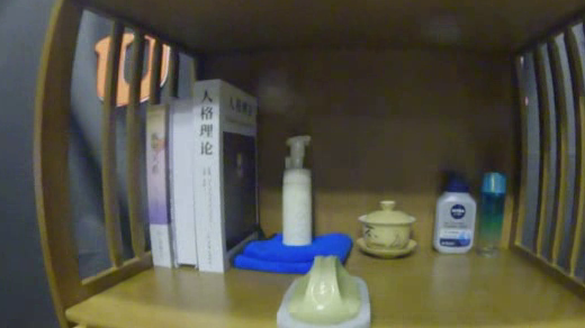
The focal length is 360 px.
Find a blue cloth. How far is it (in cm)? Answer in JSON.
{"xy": [267, 256], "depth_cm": 44.0}
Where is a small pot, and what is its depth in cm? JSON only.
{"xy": [387, 222], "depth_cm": 46.3}
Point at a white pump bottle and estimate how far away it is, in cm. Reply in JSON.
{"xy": [297, 203], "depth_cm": 51.6}
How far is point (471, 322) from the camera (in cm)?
26.2
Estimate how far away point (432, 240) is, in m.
0.530
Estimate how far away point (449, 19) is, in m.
0.362
